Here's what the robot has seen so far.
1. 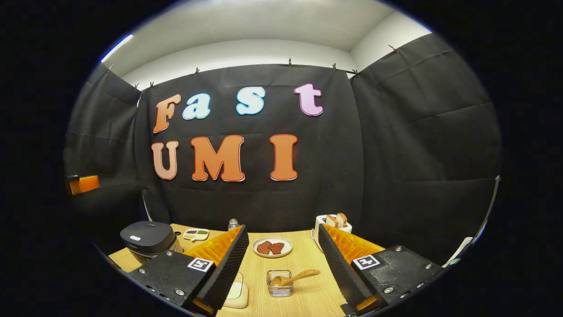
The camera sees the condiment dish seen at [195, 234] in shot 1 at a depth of 674mm.
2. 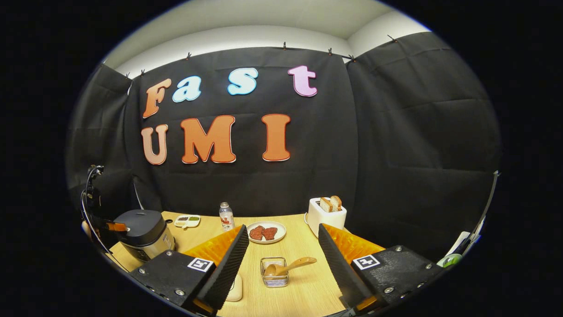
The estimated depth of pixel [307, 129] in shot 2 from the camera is 893mm.
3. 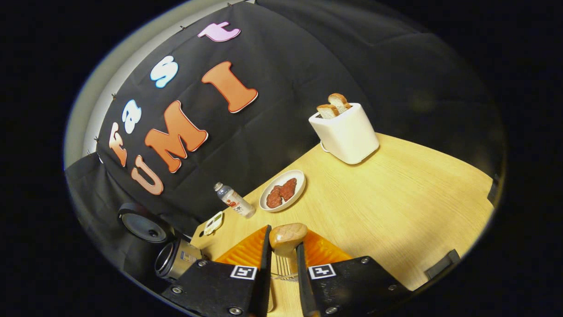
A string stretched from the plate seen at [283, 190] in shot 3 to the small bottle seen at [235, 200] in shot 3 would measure 183mm.
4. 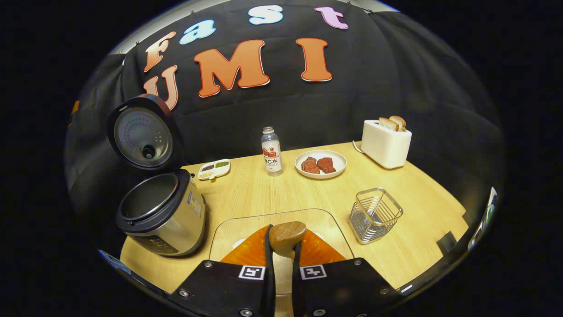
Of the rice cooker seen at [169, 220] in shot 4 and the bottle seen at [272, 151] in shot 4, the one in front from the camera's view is the rice cooker.
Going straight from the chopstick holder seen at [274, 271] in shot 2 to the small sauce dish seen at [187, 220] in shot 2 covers 656mm.
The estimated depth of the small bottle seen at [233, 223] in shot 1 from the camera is 605mm.
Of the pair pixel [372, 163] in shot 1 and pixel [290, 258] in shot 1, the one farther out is pixel [372, 163] in shot 1.
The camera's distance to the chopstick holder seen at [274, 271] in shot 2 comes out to 294mm.
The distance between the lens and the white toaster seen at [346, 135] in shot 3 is 338mm.
